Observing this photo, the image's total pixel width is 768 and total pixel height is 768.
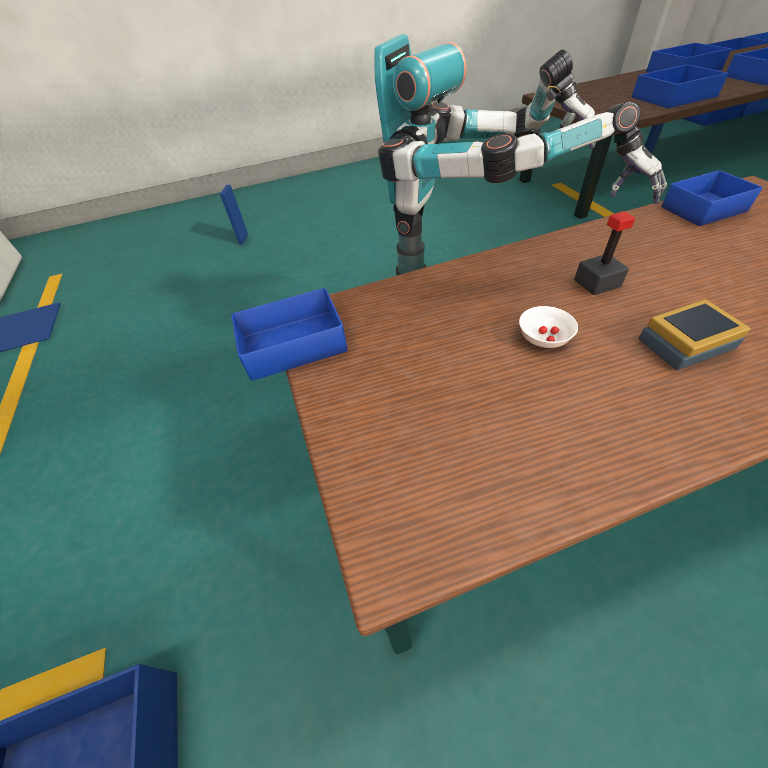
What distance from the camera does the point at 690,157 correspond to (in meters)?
3.813

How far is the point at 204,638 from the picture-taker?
4.808ft

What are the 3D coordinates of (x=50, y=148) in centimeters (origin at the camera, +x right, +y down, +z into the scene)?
(-294.0, -207.6, 349.3)

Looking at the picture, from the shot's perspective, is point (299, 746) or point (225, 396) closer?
point (299, 746)

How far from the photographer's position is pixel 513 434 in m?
1.028

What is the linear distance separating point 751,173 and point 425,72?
4.039 meters

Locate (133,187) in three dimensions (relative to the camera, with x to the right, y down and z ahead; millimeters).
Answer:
(-2466, -1934, 3900)

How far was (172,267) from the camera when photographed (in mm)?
3237

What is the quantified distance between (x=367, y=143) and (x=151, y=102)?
2060 mm

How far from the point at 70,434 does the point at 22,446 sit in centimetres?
24.5

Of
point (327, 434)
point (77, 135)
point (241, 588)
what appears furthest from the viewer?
point (77, 135)

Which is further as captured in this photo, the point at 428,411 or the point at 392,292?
the point at 392,292

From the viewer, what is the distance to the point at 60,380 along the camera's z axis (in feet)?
8.044

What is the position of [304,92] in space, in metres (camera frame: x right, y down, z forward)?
(-0.772, -2.829, 3.846)

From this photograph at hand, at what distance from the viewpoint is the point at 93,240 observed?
367.1cm

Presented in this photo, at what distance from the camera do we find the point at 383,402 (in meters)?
1.132

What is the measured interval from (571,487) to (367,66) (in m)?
4.504

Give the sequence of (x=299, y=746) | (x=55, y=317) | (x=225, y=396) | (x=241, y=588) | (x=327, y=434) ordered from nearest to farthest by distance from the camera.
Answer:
(x=327, y=434)
(x=299, y=746)
(x=241, y=588)
(x=225, y=396)
(x=55, y=317)

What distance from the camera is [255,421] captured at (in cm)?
211.7

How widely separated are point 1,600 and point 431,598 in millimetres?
1899

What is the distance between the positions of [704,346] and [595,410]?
34.6 centimetres

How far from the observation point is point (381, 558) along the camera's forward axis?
0.851m

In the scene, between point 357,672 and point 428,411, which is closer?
point 428,411
